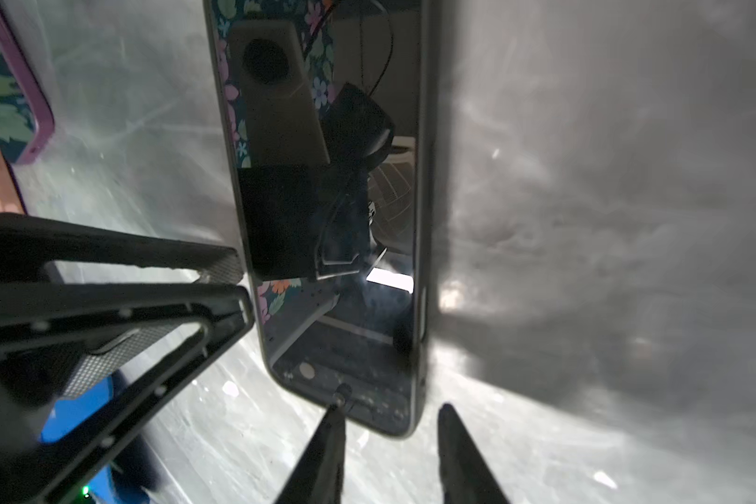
Which way should the purple case at (37, 141) slide to get closer to the centre of the photo, right or left?
=> right
Between the purple case at (37, 141) and the image centre, which has the larger pixel x-coordinate, the centre or the object?
=> the centre
